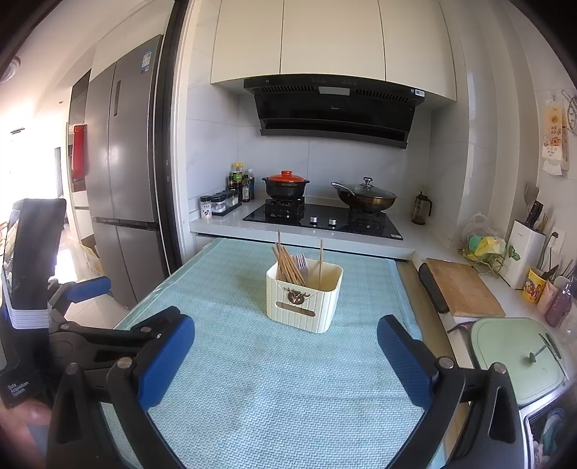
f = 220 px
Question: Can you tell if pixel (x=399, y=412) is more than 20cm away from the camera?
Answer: yep

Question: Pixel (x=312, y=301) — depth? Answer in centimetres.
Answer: The depth is 45.4cm.

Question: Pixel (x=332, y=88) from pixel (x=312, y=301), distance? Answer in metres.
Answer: About 0.979m, straight-line.

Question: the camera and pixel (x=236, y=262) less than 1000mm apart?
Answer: yep

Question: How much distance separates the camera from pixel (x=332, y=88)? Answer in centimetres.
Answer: I'd estimate 84.3cm.

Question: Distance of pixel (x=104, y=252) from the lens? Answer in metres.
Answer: That's 1.248m.

